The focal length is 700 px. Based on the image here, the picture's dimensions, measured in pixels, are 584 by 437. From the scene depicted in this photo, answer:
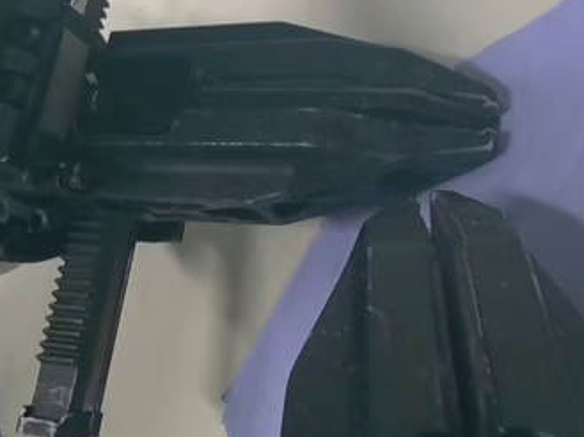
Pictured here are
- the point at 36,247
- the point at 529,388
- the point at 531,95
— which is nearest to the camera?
the point at 529,388

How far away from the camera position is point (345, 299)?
2.83 inches

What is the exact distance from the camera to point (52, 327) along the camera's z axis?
150 mm

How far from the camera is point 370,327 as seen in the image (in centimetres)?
6.6

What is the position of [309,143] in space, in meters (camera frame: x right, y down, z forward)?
(0.003, -0.012, 0.105)

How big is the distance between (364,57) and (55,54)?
0.05 meters

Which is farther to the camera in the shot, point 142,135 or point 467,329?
point 142,135

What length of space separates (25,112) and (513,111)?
0.08m

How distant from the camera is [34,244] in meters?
0.15

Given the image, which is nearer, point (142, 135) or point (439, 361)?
point (439, 361)

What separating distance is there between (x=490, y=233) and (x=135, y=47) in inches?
3.12

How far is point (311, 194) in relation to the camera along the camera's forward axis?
0.362 feet

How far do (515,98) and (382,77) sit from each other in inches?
0.91

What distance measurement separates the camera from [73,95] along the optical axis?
12.5 cm

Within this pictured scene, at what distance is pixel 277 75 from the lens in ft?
0.37

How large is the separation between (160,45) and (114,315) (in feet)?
0.19

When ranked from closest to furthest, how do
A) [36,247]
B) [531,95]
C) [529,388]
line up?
1. [529,388]
2. [531,95]
3. [36,247]

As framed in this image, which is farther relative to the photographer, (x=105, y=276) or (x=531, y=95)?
(x=105, y=276)

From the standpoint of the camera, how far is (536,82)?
10.7 cm

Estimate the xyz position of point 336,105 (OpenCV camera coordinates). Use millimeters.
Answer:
(7, -18, 108)

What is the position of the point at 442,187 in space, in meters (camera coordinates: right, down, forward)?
(0.025, -0.005, 0.116)

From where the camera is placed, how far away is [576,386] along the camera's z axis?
6.0cm
